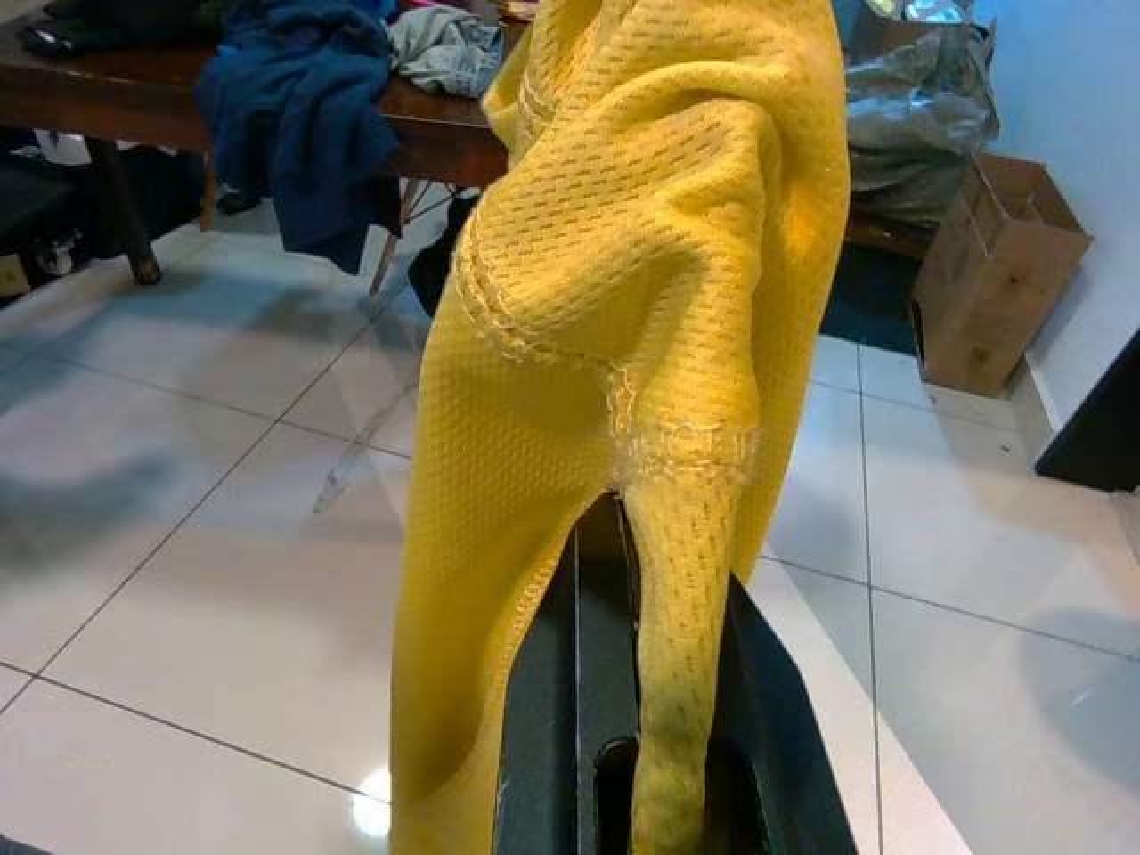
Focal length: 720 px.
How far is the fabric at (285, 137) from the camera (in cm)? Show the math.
Actual size ≈ 19.6 cm
Edge pixels: (211, 137), (392, 137)
Size in the image = 392 − 211 = 181 px
Depth = focal length × actual size ÷ size in the image = 720 × 19.6 ÷ 181 = 78.0 cm
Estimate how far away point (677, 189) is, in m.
0.080
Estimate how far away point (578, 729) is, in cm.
6.3
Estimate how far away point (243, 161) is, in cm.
78.5
